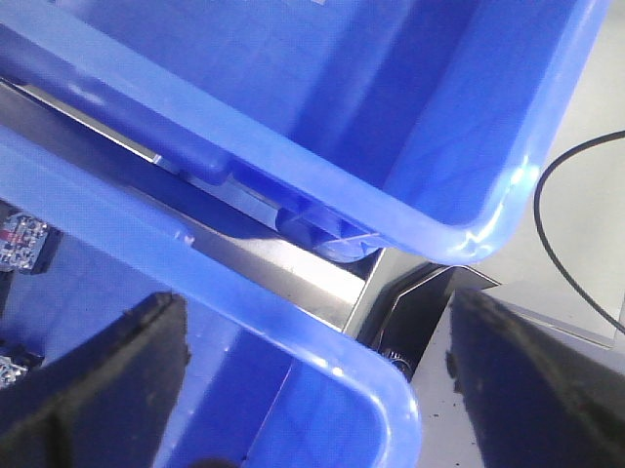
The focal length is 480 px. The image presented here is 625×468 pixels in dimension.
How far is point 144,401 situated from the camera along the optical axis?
3.65 inches

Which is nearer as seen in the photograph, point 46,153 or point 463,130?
point 46,153

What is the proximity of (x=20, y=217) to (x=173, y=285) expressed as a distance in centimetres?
15.4

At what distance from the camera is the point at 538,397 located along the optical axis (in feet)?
0.263

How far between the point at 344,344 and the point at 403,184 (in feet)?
0.548

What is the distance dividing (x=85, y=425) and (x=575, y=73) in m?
0.218

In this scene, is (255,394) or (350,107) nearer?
(255,394)

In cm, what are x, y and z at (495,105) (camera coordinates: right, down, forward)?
(9.1, -5.4, 24.1)

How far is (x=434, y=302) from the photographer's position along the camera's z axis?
110.0 centimetres

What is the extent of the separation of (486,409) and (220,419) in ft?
0.818

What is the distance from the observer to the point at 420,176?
0.294m

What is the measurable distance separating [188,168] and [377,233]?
0.266ft

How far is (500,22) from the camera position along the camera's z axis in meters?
0.318

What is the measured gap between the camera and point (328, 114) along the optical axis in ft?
1.170

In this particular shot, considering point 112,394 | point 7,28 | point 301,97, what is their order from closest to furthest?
point 112,394, point 7,28, point 301,97

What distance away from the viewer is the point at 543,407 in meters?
0.079

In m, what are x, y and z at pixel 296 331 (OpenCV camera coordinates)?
(-0.006, 0.042, 0.174)

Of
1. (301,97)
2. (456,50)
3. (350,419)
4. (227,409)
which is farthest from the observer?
(456,50)

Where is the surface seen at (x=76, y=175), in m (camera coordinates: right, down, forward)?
(-0.084, -0.014, 0.172)

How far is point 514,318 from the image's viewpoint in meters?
0.096

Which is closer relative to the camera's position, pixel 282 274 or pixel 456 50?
pixel 282 274

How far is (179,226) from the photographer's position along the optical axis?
193 mm
